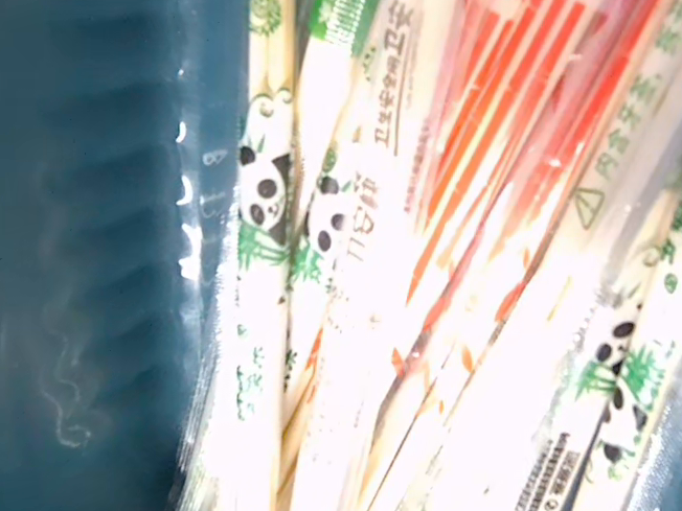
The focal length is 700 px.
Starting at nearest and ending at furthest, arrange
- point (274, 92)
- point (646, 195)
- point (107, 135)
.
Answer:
point (646, 195)
point (274, 92)
point (107, 135)

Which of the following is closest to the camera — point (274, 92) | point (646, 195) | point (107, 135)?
point (646, 195)

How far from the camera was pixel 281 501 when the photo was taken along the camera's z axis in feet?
0.568

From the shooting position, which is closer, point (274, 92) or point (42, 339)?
point (274, 92)

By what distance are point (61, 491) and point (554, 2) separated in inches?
6.15

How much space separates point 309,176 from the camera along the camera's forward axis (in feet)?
0.462

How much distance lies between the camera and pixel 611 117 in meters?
0.111

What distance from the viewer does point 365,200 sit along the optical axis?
136 millimetres

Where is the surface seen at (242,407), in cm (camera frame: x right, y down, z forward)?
(-2.1, 3.1, 16.3)

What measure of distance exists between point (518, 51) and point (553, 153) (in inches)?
0.68

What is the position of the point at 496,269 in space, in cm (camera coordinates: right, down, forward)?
(3.0, 0.2, 13.1)

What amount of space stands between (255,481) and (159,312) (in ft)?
0.163

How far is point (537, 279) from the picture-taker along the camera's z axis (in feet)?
0.423

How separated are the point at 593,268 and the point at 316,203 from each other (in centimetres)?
5.5

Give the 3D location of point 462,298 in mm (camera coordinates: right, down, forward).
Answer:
(24, 7, 137)

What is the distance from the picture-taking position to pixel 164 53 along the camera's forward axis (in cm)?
16.2

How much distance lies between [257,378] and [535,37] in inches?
3.55

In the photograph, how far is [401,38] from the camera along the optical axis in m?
0.121

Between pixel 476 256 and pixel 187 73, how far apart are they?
0.080 meters

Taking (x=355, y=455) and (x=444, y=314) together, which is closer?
(x=444, y=314)

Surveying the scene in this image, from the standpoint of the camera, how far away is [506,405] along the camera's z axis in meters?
0.145

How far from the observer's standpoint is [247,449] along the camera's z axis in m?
0.166

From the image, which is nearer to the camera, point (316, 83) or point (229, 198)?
point (316, 83)
